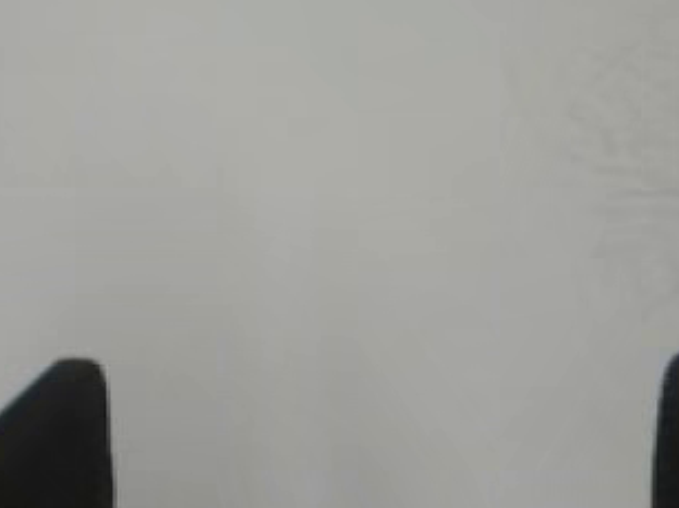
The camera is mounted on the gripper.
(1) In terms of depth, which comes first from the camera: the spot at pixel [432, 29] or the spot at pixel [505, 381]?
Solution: The spot at pixel [505, 381]
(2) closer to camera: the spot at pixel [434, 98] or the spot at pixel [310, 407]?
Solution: The spot at pixel [310, 407]
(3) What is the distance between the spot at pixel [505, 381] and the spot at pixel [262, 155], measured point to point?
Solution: About 16.4 cm
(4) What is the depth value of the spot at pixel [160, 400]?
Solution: About 43.9 cm
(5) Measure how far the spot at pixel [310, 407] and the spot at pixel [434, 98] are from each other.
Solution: About 18.0 cm
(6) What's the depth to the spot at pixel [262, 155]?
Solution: About 51.8 cm
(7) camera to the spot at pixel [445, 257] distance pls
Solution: About 47.2 cm
